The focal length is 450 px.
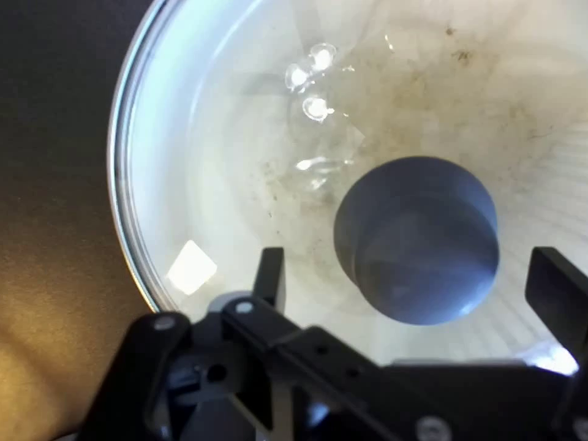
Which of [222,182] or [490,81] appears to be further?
[222,182]

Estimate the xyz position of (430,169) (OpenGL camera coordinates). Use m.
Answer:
(0.055, 0.021, -0.179)

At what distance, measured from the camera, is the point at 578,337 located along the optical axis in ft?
0.409

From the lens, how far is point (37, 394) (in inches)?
14.56

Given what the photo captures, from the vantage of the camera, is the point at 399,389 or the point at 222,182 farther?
the point at 222,182

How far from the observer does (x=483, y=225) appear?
167 millimetres

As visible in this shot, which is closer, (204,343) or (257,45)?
(204,343)

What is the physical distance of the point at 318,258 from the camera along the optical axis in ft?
0.980

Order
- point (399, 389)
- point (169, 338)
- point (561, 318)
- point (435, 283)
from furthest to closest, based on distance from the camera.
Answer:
point (435, 283)
point (561, 318)
point (169, 338)
point (399, 389)

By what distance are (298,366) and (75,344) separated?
314mm

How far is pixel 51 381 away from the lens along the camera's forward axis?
0.363 m

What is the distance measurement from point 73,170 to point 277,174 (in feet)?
0.426

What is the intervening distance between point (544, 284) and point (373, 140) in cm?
14.5

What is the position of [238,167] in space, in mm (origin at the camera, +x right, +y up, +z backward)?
(-34, 33, -279)

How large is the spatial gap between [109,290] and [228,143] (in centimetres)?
14.1

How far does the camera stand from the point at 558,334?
134mm

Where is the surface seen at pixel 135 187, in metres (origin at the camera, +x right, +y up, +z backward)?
(-0.090, 0.019, -0.261)

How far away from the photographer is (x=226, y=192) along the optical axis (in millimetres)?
285

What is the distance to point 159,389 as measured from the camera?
3.47 inches

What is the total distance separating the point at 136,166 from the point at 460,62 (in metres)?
0.189

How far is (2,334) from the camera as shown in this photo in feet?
1.148

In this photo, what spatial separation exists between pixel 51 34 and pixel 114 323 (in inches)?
7.64

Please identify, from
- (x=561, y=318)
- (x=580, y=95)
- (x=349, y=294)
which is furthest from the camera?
(x=349, y=294)
